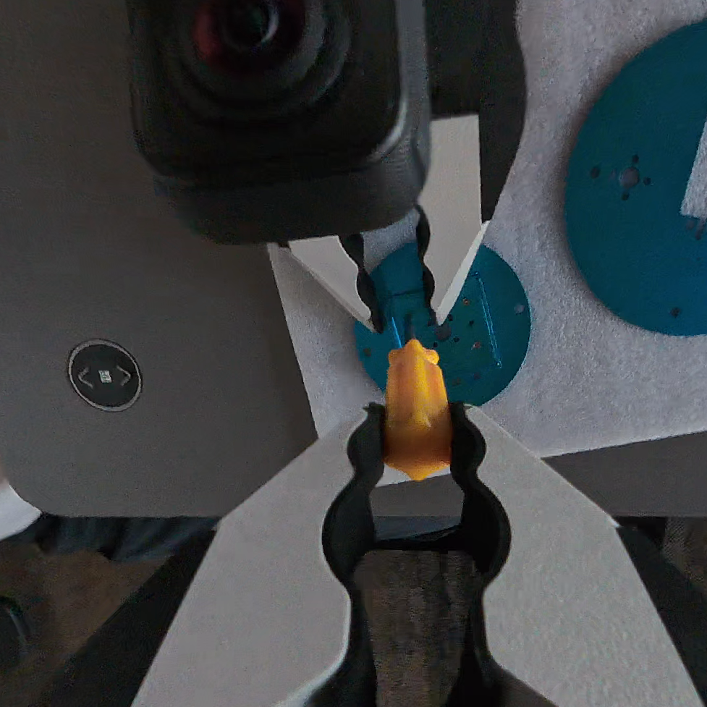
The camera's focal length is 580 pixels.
What is the distance between the camera and point (128, 235) (m)?
Answer: 0.285 meters.
How far is point (66, 283) from where the picture was taken (m)?
Answer: 0.293 meters.
Along the viewing direction, how far away is point (136, 274) (m)?
Answer: 0.288 meters.
